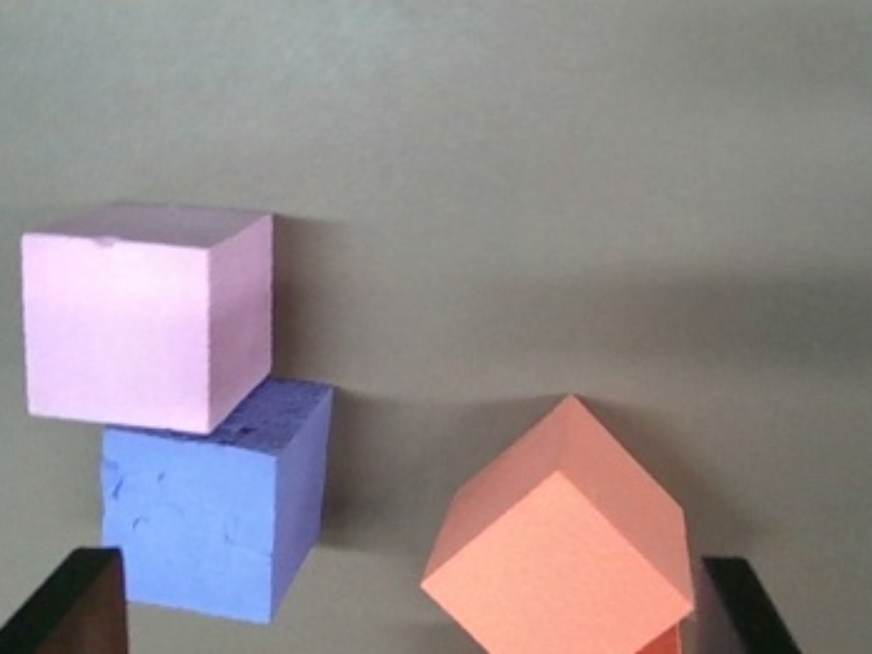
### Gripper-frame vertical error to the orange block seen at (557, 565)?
Down 4.8 cm

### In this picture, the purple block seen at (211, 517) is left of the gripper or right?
Left

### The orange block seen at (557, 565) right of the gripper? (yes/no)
Yes

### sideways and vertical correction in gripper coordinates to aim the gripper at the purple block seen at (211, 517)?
Left 7.4 cm and down 4.0 cm

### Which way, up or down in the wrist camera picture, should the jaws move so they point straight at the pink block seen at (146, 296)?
Up

